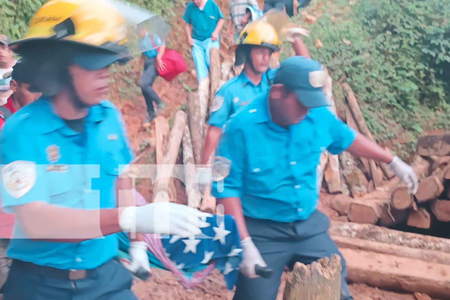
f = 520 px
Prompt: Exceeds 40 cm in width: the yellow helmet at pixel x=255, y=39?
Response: no

